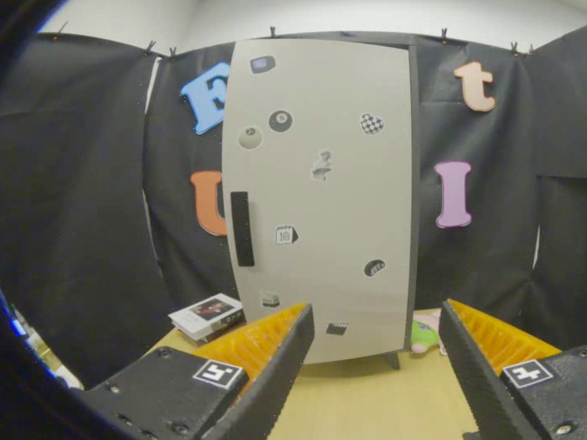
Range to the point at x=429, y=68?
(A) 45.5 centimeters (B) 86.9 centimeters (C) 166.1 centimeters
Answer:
(B)
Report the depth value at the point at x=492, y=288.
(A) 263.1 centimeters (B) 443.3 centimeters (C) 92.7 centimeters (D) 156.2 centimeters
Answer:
(C)
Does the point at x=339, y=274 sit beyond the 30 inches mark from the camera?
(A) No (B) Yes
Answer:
(A)
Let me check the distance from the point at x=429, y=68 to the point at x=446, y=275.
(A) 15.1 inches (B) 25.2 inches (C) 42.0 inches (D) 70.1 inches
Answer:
(C)
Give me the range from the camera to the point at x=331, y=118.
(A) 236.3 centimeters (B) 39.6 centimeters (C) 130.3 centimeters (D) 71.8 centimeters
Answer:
(B)
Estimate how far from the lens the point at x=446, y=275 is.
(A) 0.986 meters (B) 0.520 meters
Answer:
(A)
